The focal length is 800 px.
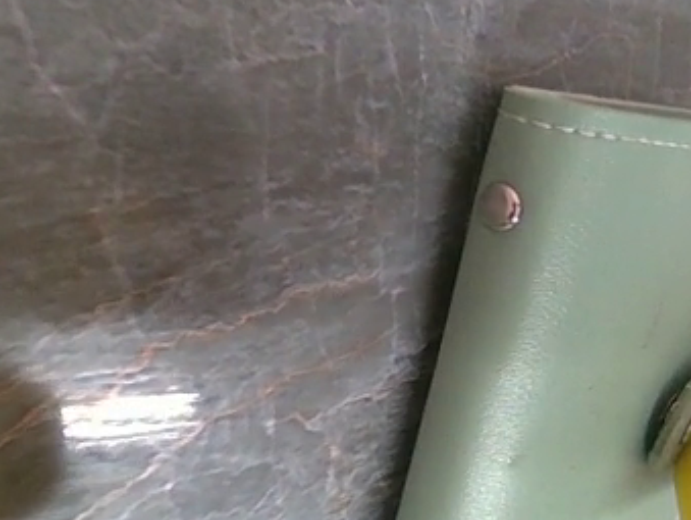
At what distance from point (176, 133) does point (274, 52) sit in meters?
0.015

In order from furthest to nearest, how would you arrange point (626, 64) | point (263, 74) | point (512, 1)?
point (626, 64), point (512, 1), point (263, 74)

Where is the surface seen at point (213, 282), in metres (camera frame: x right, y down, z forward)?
(-0.017, 0.003, 0.101)

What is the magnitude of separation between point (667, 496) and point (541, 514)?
1.44 inches

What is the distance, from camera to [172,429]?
105mm

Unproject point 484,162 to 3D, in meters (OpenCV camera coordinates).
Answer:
(0.021, -0.015, 0.123)

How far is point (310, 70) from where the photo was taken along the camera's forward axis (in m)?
0.098

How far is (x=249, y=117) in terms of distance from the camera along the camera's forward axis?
9.5cm

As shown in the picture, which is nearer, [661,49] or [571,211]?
[571,211]

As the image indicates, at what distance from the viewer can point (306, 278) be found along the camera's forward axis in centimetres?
11.0

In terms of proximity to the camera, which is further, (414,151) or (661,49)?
(661,49)

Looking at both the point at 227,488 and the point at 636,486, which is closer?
the point at 227,488

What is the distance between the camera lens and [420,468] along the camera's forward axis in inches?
5.21

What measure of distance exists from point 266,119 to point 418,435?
6.3cm

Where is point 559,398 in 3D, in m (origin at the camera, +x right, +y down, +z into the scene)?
(0.033, 0.021, 0.126)

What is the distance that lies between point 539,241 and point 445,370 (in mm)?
26

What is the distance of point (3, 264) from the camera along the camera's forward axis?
0.272ft

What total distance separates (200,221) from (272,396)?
0.030m

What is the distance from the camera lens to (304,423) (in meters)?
0.120

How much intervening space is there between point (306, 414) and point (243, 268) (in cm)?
2.9

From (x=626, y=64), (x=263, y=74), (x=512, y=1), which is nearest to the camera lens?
(x=263, y=74)

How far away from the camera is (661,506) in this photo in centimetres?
15.8

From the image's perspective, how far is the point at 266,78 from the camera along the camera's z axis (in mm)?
95
